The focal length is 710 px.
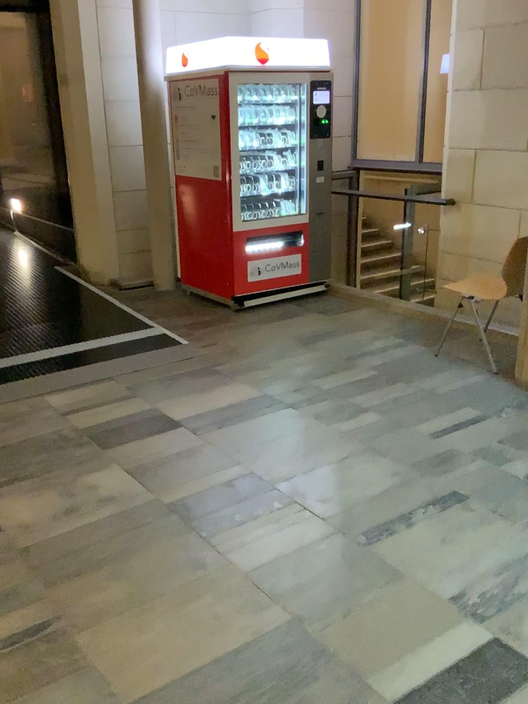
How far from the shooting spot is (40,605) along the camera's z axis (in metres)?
2.38

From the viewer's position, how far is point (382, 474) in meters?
3.20

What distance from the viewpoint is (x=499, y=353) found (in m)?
4.60

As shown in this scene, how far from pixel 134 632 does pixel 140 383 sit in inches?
86.7

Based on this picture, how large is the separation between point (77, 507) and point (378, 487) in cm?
129

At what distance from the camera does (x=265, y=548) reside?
8.81ft

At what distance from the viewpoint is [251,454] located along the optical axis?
11.2 feet

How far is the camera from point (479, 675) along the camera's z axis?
2.06 m

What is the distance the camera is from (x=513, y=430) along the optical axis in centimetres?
360

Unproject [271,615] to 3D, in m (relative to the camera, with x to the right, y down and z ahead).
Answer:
(0.02, 0.86, 2.32)

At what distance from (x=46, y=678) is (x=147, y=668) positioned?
0.29 metres

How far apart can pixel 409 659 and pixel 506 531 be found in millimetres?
824

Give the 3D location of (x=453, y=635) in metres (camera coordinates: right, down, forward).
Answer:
(0.58, 0.87, 2.22)

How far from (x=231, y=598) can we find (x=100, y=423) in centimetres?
163

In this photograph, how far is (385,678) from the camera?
2.05 m

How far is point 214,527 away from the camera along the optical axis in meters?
2.83

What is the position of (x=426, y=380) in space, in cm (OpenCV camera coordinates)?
(96, 17, 425)

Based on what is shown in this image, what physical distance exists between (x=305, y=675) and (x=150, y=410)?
2.10 metres
